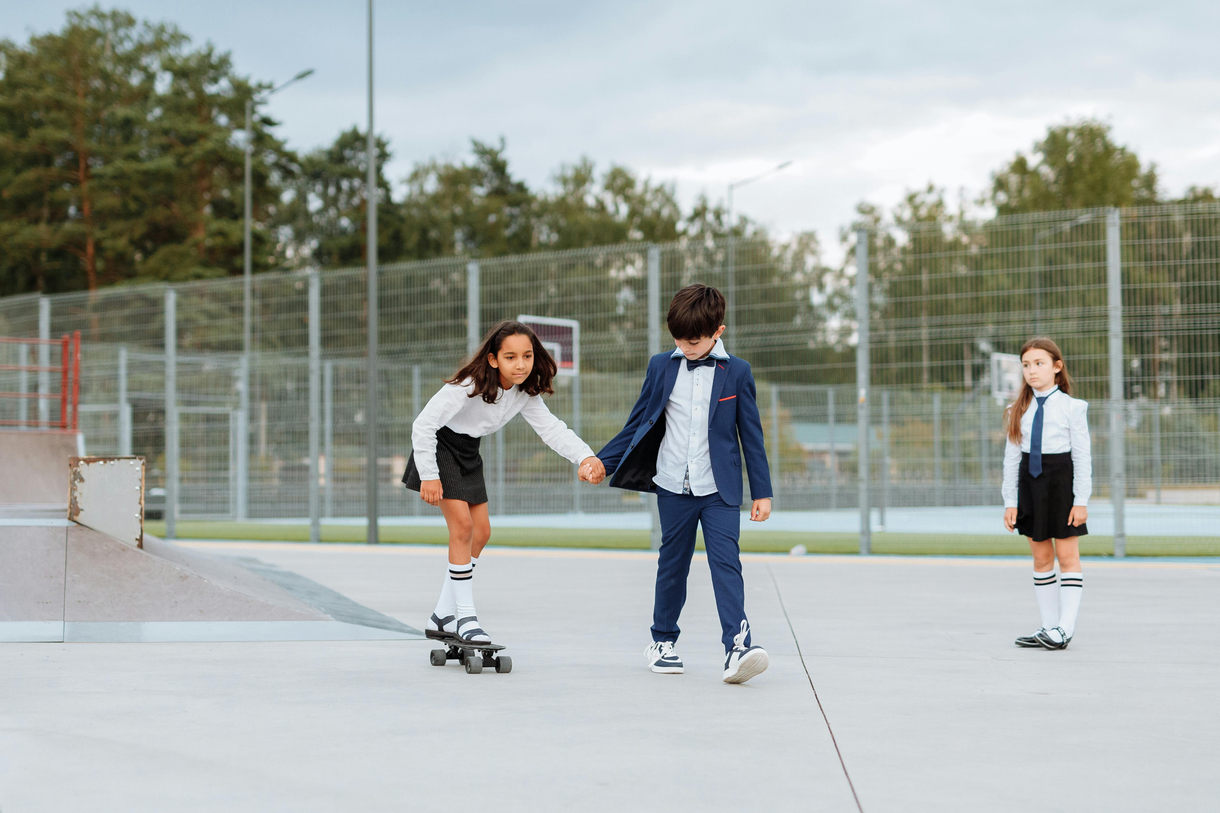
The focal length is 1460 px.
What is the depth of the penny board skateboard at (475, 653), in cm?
637.9
